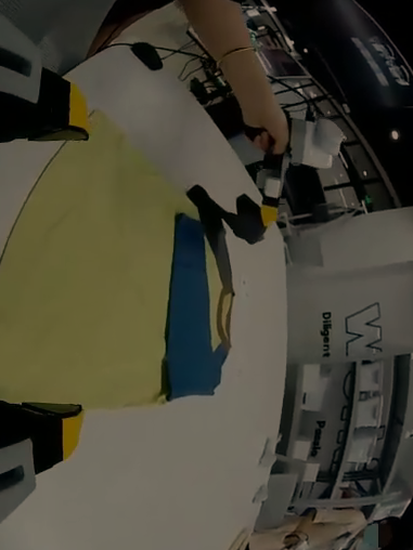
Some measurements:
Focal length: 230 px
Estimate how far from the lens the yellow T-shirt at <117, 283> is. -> As far as I can tell, the yellow T-shirt at <117, 283> is 25.6cm from the camera.
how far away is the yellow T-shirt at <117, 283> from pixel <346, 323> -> The direct distance between pixel <346, 323> and the yellow T-shirt at <117, 283> works out to 270.5cm.
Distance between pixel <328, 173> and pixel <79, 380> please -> Pixel <79, 380> lies at a distance from pixel <328, 173> of about 430.0cm.
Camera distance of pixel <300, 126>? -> From where the picture was taken, pixel <300, 126> is about 23.7cm away.
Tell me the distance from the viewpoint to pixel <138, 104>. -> In camera coordinates, pixel <138, 104> has a depth of 31.7cm.
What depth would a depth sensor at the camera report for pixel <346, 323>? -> The range from the camera to pixel <346, 323> is 225.9cm.
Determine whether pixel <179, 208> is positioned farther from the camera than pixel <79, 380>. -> Yes
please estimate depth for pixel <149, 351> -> The camera's distance to pixel <149, 351> comes out to 28.3cm.
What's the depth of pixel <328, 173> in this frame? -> Pixel <328, 173> sits 331.5cm from the camera.
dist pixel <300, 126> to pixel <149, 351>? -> Going straight from pixel <300, 126> to pixel <149, 351> covers 36.1cm.
